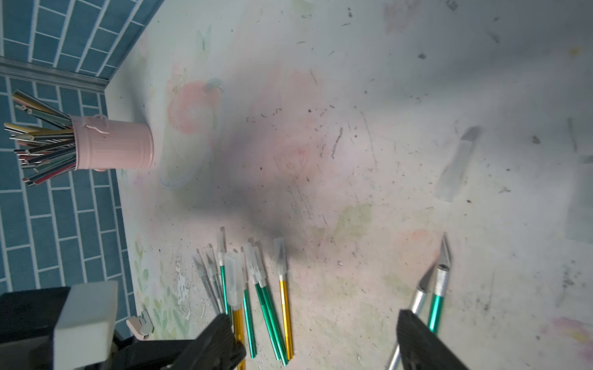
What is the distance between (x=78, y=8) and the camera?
46.4 cm

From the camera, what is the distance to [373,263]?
0.678 feet

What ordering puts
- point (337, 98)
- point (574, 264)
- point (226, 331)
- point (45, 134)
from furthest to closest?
point (45, 134)
point (337, 98)
point (574, 264)
point (226, 331)

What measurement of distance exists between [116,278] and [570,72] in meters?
0.945

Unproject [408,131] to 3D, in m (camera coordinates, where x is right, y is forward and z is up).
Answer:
(0.090, 0.180, 0.040)

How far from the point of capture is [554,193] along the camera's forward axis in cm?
12.9

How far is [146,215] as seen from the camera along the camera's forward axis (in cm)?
55.6

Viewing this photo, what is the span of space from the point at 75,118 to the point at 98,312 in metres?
0.450

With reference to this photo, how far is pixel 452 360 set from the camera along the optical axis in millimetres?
64

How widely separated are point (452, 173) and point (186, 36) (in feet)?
1.370

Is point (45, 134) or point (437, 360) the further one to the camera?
point (45, 134)

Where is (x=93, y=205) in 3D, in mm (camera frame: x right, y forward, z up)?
(-570, 674, -55)

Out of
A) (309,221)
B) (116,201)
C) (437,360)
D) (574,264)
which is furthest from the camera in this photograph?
(116,201)

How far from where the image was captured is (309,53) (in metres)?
0.233

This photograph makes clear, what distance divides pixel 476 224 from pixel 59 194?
88.0 centimetres

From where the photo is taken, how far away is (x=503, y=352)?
14.9 centimetres

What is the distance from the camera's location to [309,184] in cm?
24.6

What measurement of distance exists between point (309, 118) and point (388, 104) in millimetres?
81

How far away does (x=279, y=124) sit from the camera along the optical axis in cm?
26.6

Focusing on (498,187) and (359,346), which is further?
(359,346)

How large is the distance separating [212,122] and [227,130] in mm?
40

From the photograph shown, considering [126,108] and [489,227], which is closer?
[489,227]

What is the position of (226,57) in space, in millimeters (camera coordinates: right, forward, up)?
(-93, 319, 160)
